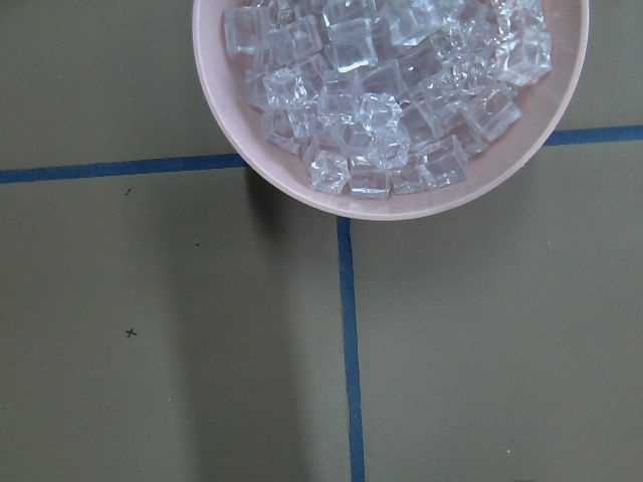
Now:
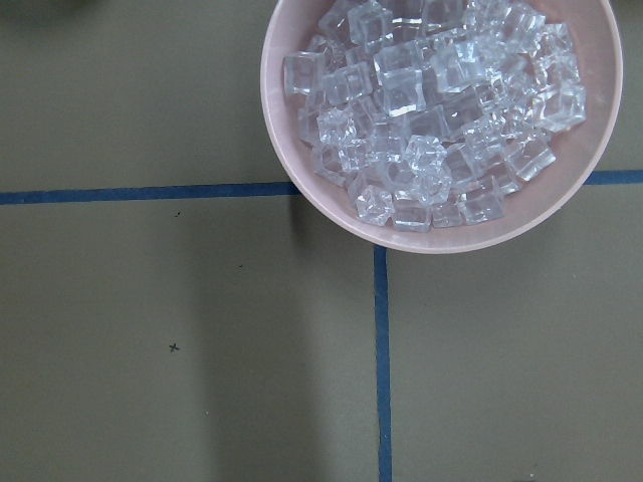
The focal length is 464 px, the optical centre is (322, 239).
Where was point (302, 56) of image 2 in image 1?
[244, 10]
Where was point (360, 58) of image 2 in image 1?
[307, 12]
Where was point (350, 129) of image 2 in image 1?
[300, 90]
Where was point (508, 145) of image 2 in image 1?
[471, 101]
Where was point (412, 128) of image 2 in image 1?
[366, 86]
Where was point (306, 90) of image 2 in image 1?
[252, 49]
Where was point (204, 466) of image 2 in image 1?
[168, 454]
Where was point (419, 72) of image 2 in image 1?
[368, 22]
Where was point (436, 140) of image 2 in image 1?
[392, 98]
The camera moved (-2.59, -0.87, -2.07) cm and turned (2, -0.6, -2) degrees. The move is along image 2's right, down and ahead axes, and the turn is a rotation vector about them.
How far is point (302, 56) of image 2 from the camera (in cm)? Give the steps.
In image 1: (244, 10)
Lens distortion: small
Without the rotation = (244, 10) rotated by (-2, 0.6, 2) degrees = (258, 28)
Parallax in x = 258 - 302 = -44 px
Pixels from centre = 258 - 322 = -64 px
Depth = (focal length * move right - pixels from centre * move ahead) / parallax = (464 * (-2.59) - (-64) * (-2.07)) / (-44) = (-1201.76 - 132.48) / (-44) = -1334.24 / (-44) = 30.3 cm
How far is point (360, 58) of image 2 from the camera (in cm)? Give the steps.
In image 1: (307, 12)
Lens distortion: small
Without the rotation = (307, 12) rotated by (-2, 0.6, 2) degrees = (320, 31)
Parallax in x = 320 - 360 = -40 px
Pixels from centre = 320 - 322 = -2 px
Depth = (focal length * move right - pixels from centre * move ahead) / parallax = (464 * (-2.59) - (-2) * (-2.07)) / (-40) = (-1201.76 - 4.14) / (-40) = -1205.9 / (-40) = 30.1 cm
